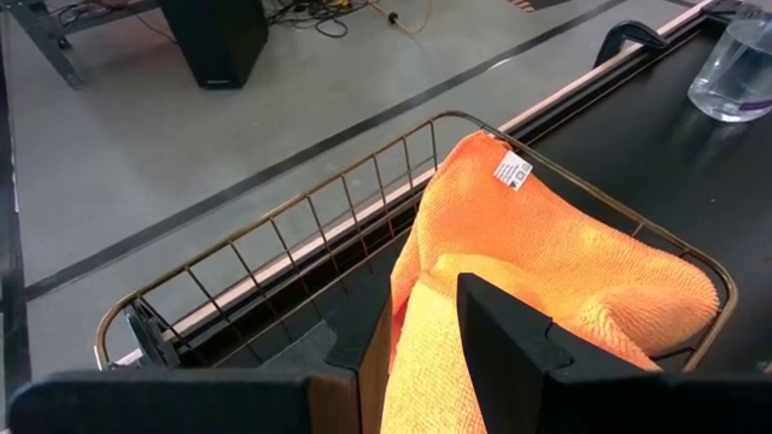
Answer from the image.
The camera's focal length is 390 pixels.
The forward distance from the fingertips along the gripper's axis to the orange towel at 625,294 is 3.9 centimetres.
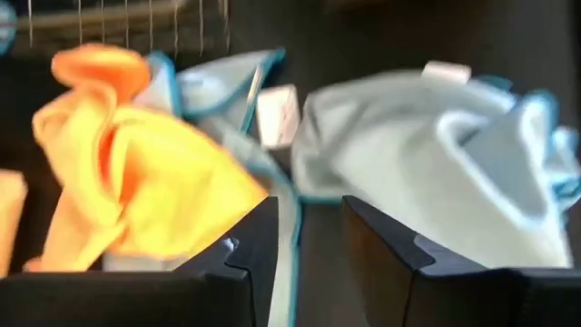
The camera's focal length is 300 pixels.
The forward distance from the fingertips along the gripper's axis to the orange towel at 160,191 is 11.0 centimetres.
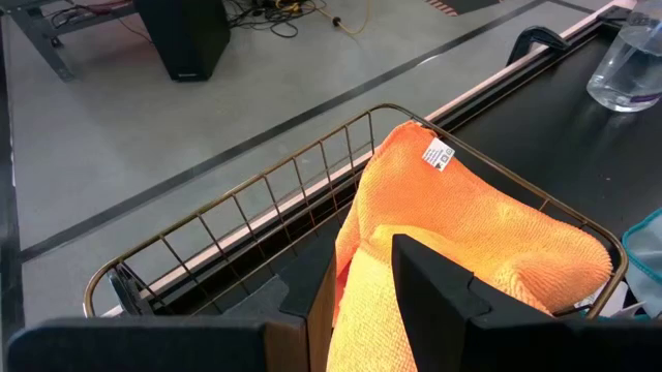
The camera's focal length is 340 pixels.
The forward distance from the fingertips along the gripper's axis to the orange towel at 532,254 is 5.1 centimetres.
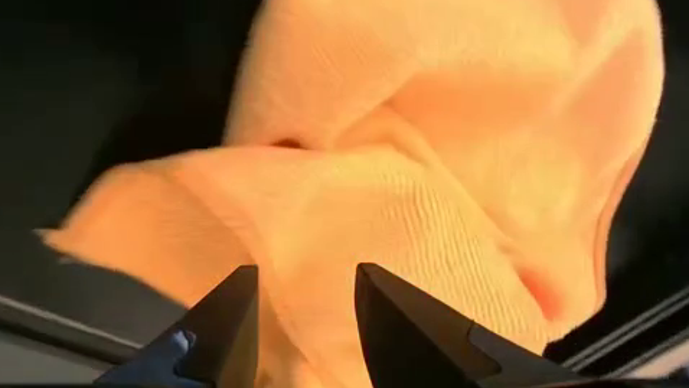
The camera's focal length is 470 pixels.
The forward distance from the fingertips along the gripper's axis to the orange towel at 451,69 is 4.1 centimetres.
